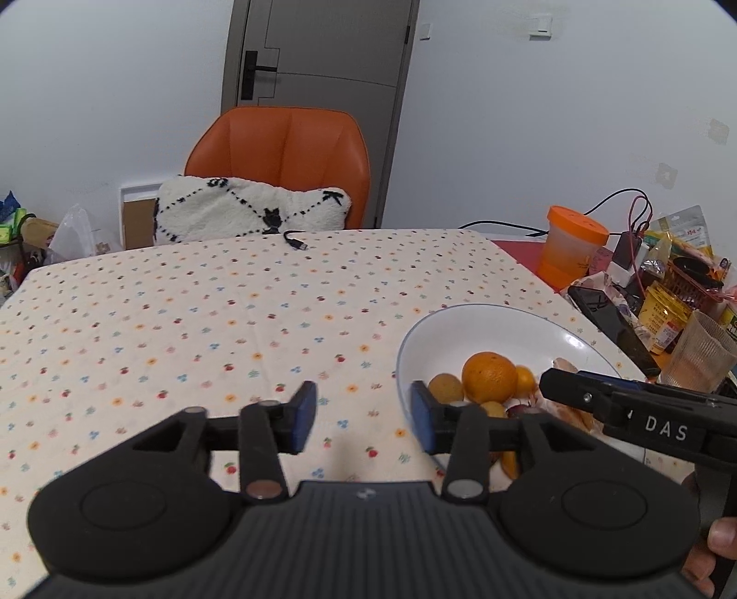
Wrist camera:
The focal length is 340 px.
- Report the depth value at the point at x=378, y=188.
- 180.1 centimetres
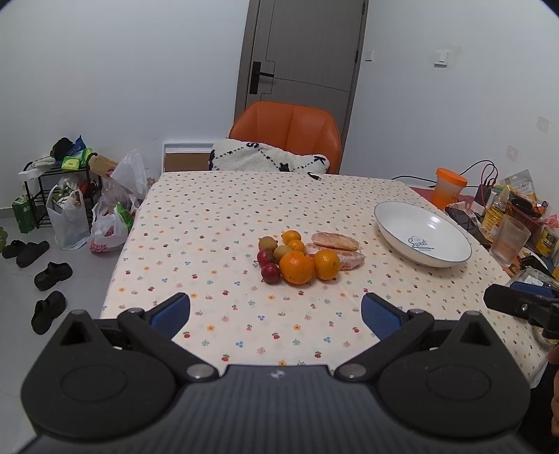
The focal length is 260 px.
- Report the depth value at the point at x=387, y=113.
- 144.3 centimetres
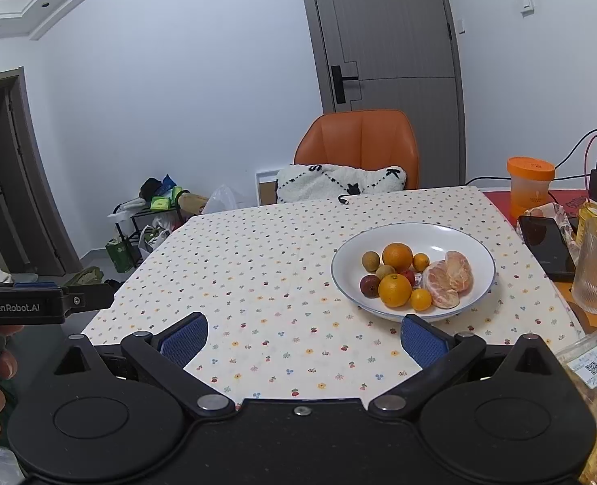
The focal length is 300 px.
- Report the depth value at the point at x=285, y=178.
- 109.5 centimetres
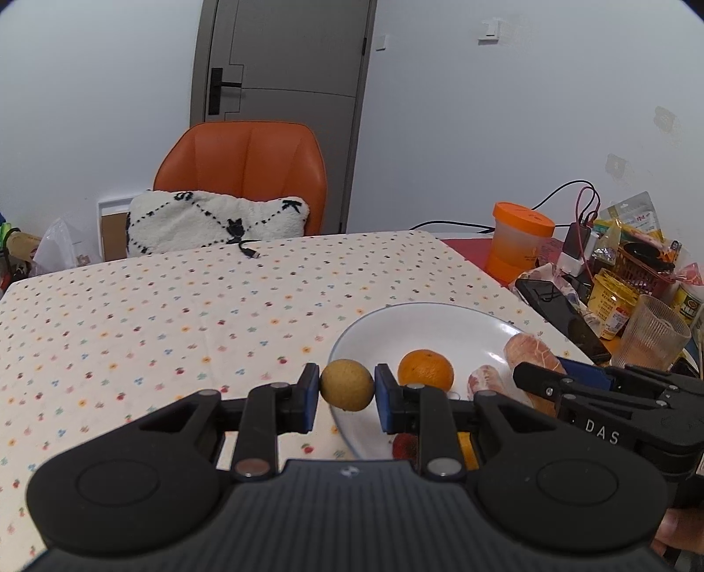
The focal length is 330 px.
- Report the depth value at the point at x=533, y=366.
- 18.3 centimetres
